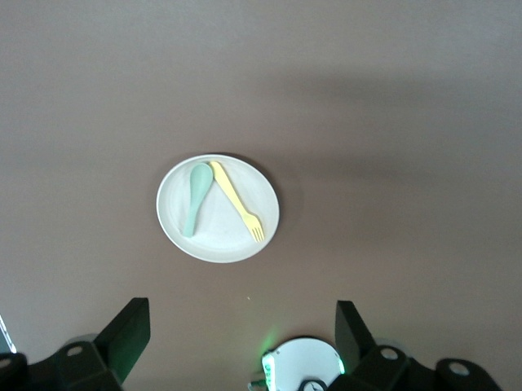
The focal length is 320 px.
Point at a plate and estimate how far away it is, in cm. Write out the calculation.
Location: (222, 239)
Edge pixels: (157, 208), (278, 208)
Span in pixels = 278 - 157 = 121 px
Physical span ~ 20.0 cm
Distance = focal length * physical span / span in pixels = 320 * 20.0 / 121 = 52.9 cm
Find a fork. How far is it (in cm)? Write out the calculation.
Location: (250, 220)
Edge pixels: (212, 161), (263, 239)
Span in pixels = sqrt((263 - 212)**2 + (239 - 161)**2) = 93 px
Physical span ~ 16.0 cm
Distance = focal length * physical span / span in pixels = 320 * 16.0 / 93 = 55.1 cm
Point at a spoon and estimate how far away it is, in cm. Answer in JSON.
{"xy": [201, 175], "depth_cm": 50.0}
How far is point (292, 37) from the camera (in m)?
0.42
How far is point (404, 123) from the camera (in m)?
0.47
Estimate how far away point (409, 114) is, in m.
0.46
